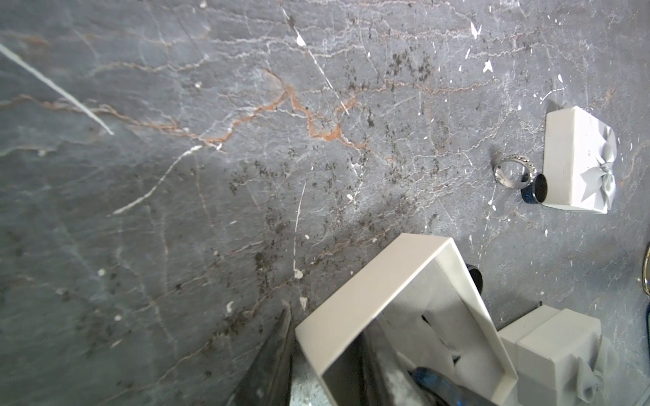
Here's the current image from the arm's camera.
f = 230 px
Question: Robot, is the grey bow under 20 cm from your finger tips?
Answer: Yes.

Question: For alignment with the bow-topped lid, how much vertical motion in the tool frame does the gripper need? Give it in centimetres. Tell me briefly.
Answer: Looks like 3.1 cm up.

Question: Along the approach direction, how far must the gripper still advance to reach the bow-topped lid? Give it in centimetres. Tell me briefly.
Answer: 10.0 cm or so.

